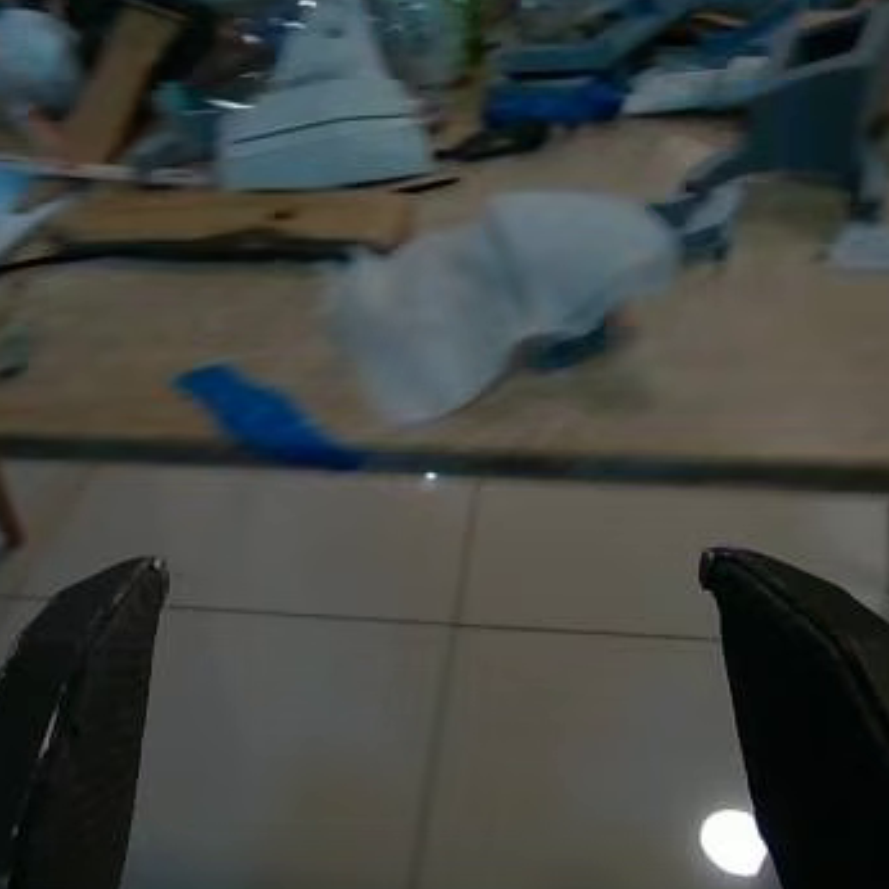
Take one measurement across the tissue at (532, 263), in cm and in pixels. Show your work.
Real size ≈ 9.9 cm
Edges: (352, 364), (642, 203)
Apparent size = √((642 − 352)² + (364 − 203)²) = 332 px
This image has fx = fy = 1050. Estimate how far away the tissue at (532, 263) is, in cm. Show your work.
Depth = focal length × real size / apparent size = 1050 × 9.9 / 332 = 31.3 cm
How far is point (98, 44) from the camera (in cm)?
50.5
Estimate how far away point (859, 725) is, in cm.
10.4
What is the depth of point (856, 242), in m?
0.318
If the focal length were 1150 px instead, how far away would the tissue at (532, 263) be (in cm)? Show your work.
Depth = focal length × real size / apparent size = 1150 × 9.9 / 332 = 34.3 cm
